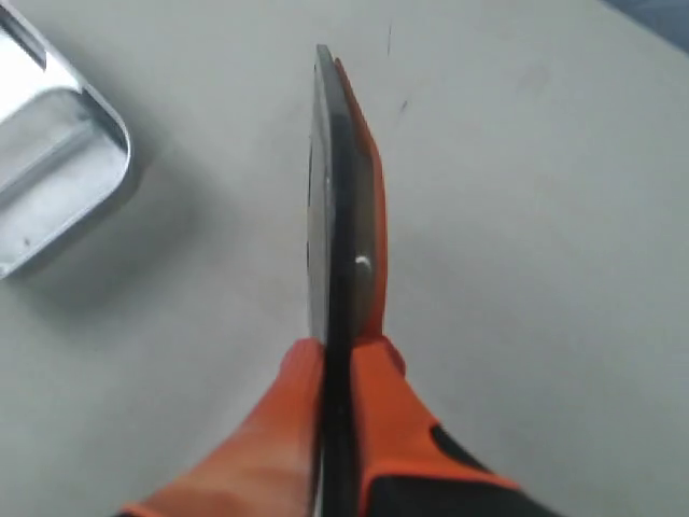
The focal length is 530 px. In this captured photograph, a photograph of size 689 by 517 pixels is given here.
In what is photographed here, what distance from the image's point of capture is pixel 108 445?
358 millimetres

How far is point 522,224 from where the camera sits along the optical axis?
40.6 centimetres

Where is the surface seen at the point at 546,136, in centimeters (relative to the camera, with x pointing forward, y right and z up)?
(41.9, 16.0, 7.8)

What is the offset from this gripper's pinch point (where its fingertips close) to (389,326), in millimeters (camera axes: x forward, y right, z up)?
(266, 34, -35)

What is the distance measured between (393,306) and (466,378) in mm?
74

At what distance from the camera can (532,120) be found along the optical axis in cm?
42.0

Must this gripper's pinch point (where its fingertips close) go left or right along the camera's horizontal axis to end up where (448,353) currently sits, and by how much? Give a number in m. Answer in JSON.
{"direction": "right", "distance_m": 0.077}

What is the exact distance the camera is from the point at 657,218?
418 mm

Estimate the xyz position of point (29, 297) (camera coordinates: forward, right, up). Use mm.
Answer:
(366, -214, -43)

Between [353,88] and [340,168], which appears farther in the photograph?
[353,88]

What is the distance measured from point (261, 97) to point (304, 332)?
0.178m

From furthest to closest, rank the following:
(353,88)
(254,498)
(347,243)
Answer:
(353,88) > (347,243) > (254,498)

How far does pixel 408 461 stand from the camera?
0.071m

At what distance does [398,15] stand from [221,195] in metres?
0.200

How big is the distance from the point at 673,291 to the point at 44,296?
1.507 ft

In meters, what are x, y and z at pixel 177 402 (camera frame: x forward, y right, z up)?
(0.366, -0.113, -0.114)

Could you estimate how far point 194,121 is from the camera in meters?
0.394

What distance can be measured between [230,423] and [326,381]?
293 millimetres

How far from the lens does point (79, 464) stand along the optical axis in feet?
1.165

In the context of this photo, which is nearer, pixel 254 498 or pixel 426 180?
pixel 254 498

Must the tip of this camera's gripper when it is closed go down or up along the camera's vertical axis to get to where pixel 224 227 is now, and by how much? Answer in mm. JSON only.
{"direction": "up", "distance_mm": 37}

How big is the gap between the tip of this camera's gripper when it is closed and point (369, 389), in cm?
3.0

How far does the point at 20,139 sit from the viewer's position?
373 millimetres

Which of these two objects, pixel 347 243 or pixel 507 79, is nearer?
pixel 347 243

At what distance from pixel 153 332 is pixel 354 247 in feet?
0.993

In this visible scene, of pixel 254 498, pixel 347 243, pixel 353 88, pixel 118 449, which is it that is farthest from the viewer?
pixel 353 88

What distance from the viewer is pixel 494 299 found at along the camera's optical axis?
0.396 m
